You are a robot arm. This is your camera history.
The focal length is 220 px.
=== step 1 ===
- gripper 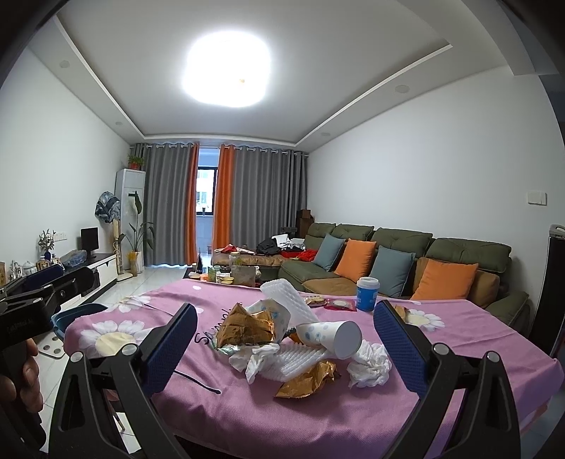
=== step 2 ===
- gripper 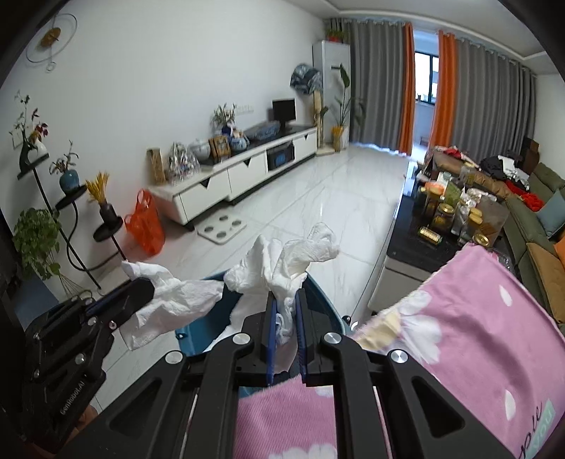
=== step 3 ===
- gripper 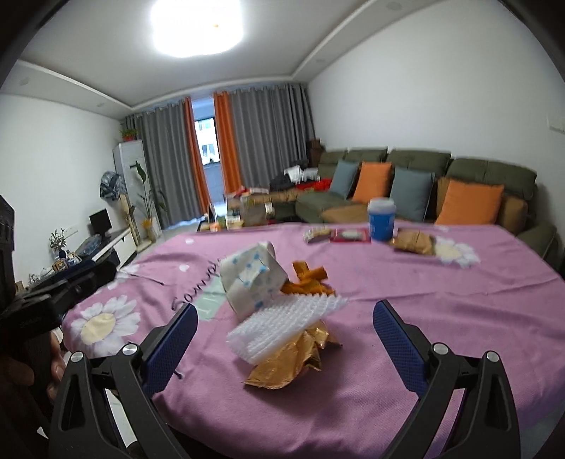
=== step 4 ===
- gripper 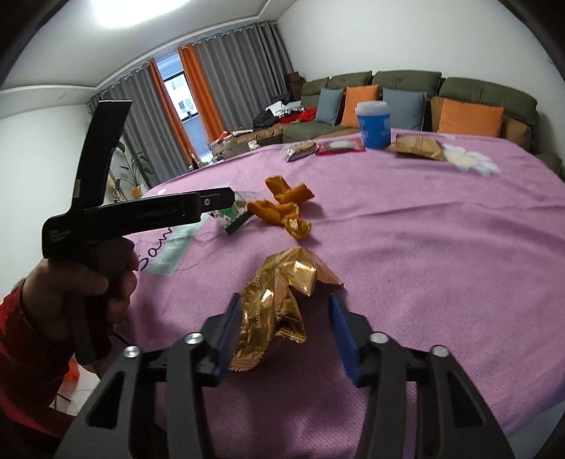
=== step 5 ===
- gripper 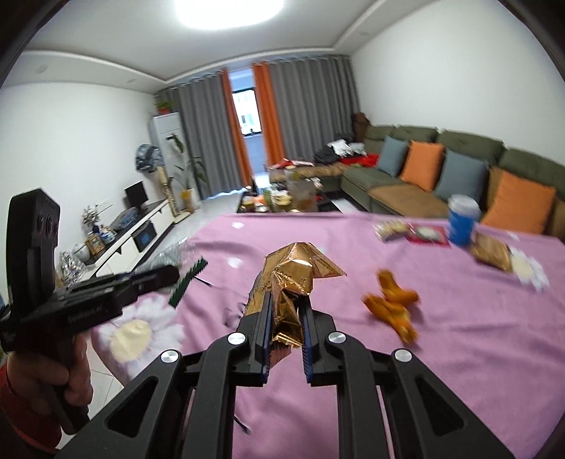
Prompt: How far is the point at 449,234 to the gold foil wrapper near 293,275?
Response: 36cm

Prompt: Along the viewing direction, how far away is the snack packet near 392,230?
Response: 36cm

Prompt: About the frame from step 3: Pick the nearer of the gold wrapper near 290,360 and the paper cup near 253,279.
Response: The gold wrapper

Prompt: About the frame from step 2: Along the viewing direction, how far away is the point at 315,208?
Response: 173cm

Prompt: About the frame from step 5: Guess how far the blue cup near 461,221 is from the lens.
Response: 28cm

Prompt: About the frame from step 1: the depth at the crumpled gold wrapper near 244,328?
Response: 29cm

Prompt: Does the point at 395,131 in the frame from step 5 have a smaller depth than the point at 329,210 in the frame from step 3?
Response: Nope

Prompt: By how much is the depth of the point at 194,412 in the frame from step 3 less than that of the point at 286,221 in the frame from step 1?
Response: 441cm

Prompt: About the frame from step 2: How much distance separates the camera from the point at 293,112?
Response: 243cm

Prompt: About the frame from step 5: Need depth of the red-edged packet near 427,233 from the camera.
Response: 34cm

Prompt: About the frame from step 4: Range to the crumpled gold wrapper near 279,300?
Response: 10cm

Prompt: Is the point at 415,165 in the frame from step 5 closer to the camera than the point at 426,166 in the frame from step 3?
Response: Nope

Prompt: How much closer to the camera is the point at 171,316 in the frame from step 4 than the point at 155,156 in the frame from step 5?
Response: 262cm

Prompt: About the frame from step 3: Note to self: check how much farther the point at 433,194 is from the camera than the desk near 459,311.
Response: 126cm

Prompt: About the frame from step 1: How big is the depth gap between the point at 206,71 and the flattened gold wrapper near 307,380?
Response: 145cm

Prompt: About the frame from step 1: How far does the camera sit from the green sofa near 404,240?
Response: 194cm

